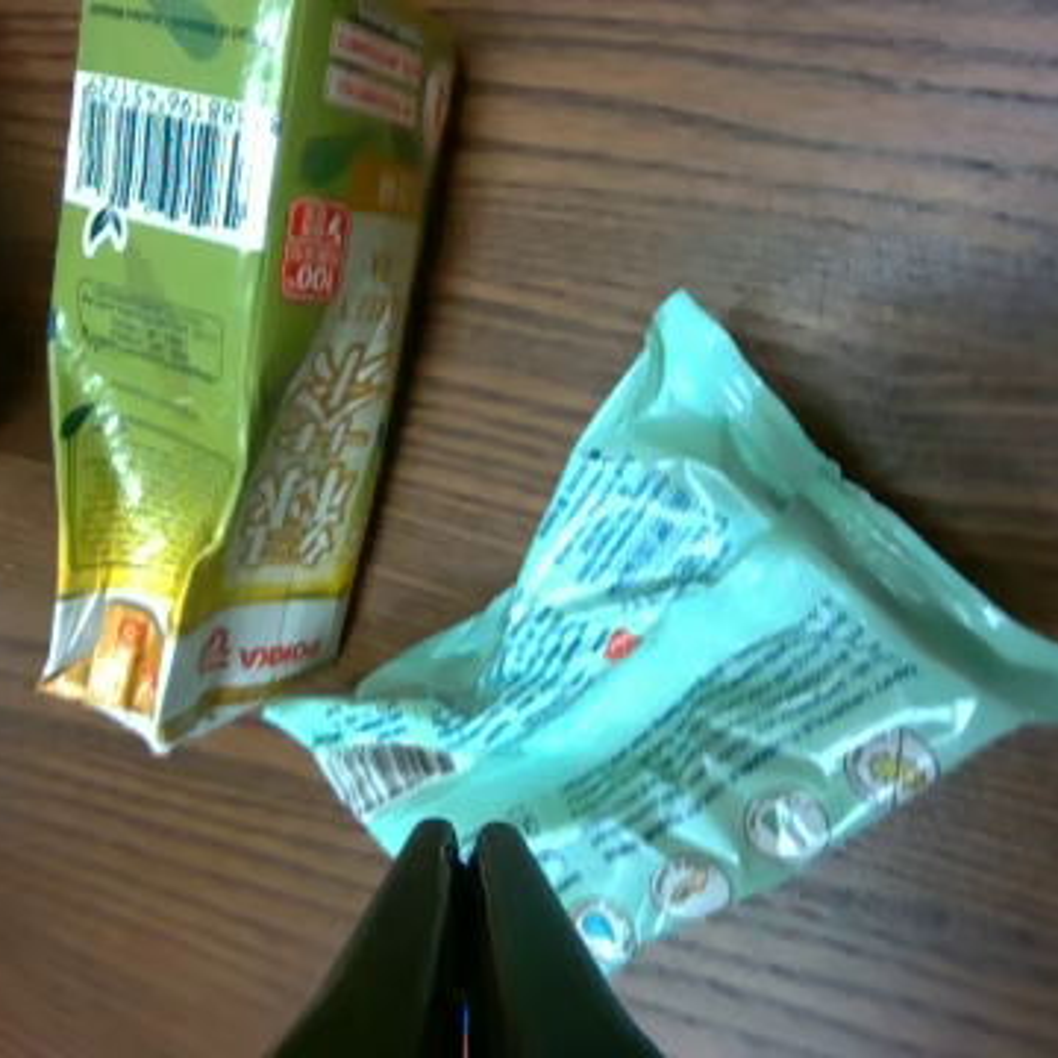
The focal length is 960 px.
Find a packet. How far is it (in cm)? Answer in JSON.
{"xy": [257, 104], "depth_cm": 13.2}
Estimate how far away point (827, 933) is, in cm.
17.4
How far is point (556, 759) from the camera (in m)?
0.161
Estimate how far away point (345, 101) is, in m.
0.140
